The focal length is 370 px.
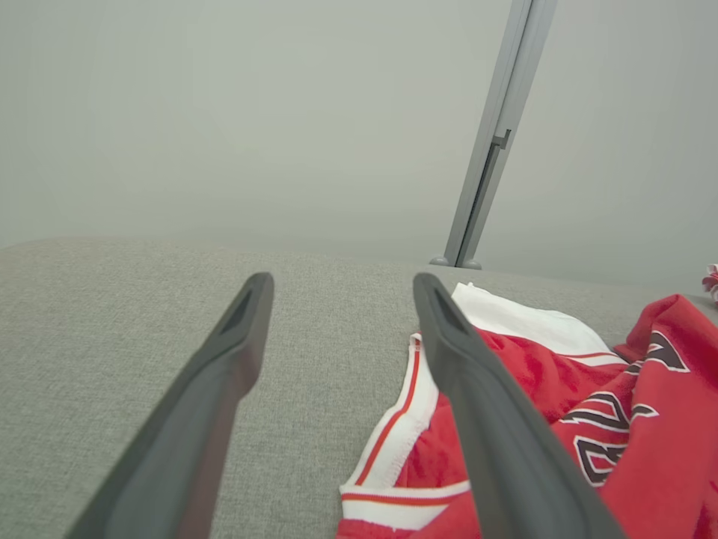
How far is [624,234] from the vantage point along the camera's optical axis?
0.730 metres

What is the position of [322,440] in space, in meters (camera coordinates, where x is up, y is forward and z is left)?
(-0.099, 0.213, 0.021)

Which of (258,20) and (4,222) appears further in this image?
(4,222)

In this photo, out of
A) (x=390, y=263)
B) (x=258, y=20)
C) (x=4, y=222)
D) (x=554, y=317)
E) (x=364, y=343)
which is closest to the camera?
(x=364, y=343)

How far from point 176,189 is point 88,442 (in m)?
0.567

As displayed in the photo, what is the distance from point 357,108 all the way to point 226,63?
0.223 metres

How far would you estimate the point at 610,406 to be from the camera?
22.2 centimetres

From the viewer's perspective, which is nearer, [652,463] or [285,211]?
[652,463]

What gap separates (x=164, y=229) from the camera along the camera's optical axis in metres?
0.705

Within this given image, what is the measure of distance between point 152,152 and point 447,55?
1.737 ft

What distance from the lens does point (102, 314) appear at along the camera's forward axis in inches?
11.30

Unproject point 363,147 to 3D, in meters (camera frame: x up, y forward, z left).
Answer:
(0.215, 0.638, -0.008)

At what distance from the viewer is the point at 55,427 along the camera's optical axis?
200 millimetres

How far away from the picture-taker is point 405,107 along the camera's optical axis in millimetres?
609

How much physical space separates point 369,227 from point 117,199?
48.1 cm

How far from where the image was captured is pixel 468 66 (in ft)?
1.902

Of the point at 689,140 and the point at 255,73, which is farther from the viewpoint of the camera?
the point at 689,140

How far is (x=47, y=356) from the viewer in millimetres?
243

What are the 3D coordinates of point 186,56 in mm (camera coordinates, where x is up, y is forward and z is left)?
(341, 566, 276)

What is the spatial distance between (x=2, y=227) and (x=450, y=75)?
0.910m

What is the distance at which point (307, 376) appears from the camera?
0.253 meters

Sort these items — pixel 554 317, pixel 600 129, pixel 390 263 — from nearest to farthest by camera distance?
pixel 554 317, pixel 390 263, pixel 600 129

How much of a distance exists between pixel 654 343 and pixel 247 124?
2.024 ft
